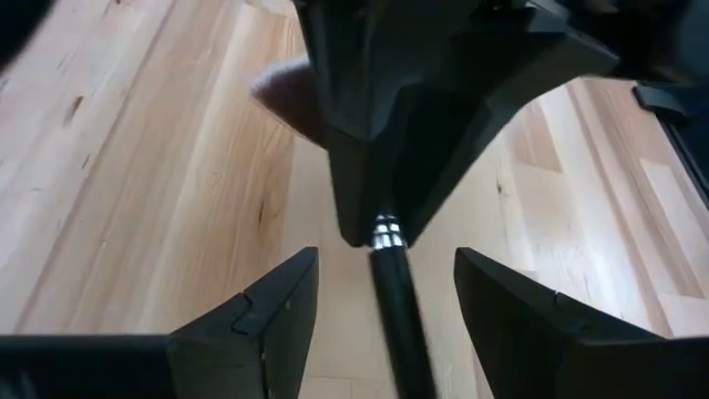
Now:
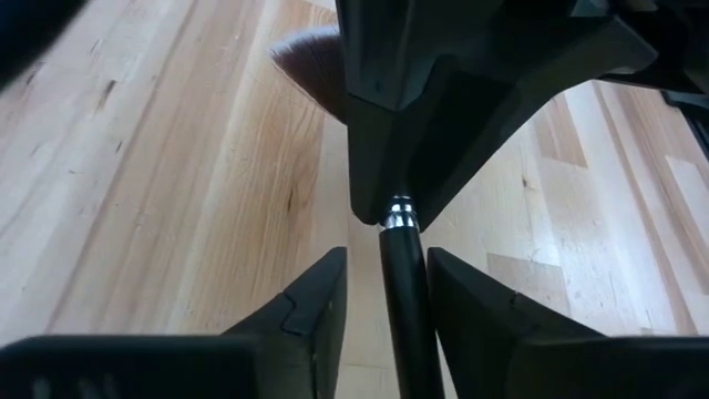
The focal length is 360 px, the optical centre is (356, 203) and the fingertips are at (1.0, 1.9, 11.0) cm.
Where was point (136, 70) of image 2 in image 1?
[105, 86]
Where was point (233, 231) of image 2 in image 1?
[202, 243]
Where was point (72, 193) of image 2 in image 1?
[36, 209]
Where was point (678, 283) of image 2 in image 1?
[653, 285]
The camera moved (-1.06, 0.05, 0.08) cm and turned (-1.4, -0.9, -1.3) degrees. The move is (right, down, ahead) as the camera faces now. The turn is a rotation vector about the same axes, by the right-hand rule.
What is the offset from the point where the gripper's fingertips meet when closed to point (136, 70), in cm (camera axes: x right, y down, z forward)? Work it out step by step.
Same point in image 1: (105, 86)
Lens distortion: small
With the camera's turn undone = (105, 86) rotated by (1.4, 0.9, 1.3) degrees = (114, 72)
Parallax in x = 114 - 136 = -22 px
Pixels from centre = 114 - 356 = -242 px
Depth = (focal length · move right - pixels from centre · move ahead) / parallax = (360 · (-1.06) - (-242) · 0.08) / (-22) = (-381.6 - (-19.36)) / (-22) = -362.24 / (-22) = 16.5 cm
Right of the camera ≈ -10.2 cm
Down from the camera ≈ -6.2 cm
Offset = (right, down, depth) - fingertips = (-10.2, -6.2, 16.5) - (1.0, 1.9, 11.0) = (-11.2, -8.1, 5.5) cm
If I closed now, would that point be between the fingertips? no
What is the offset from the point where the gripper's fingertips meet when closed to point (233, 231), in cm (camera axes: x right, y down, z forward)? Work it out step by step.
Same point in image 1: (202, 243)
Lens distortion: small
With the camera's turn undone = (202, 243) rotated by (1.4, 0.9, 1.3) degrees = (208, 230)
Parallax in x = 208 - 233 = -25 px
Pixels from centre = 208 - 356 = -148 px
Depth = (focal length · move right - pixels from centre · move ahead) / parallax = (360 · (-1.06) - (-148) · 0.08) / (-25) = (-381.6 - (-11.84)) / (-25) = -369.76 / (-25) = 14.8 cm
Right of the camera = (x - centre x) · depth / focal length = (233 - 356) · 14.8 / 360 = -5.1 cm
Down from the camera = (y - centre y) · depth / focal length = (231 - 203) · 14.8 / 360 = 1.2 cm
Offset = (right, down, depth) - fingertips = (-5.1, 1.2, 14.8) - (1.0, 1.9, 11.0) = (-6.1, -0.7, 3.8) cm
If I closed now, would that point be between the fingertips? no
